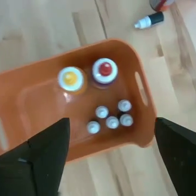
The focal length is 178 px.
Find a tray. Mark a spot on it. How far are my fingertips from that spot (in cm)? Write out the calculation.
Where the fingertips would meet: at (117, 127), depth: about 10.9 cm
Tray: at (24, 103), depth: about 29.0 cm
Forward = object depth - fingertip depth = 29.0 - 10.9 = 18.1 cm
Right of the fingertips: about -13.4 cm
Down from the fingertips: about -0.8 cm
Total distance = sqrt(forward^2 + right^2 + down^2) = sqrt(18.1^2 + (-13.4)^2 + (-0.8)^2) = 22.5 cm
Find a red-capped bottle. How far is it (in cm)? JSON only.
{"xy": [104, 69], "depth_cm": 19.4}
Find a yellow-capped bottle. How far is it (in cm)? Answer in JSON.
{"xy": [70, 77], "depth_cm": 19.2}
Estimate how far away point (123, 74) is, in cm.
28.5
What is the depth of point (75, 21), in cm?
29.5
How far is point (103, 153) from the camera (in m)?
0.298
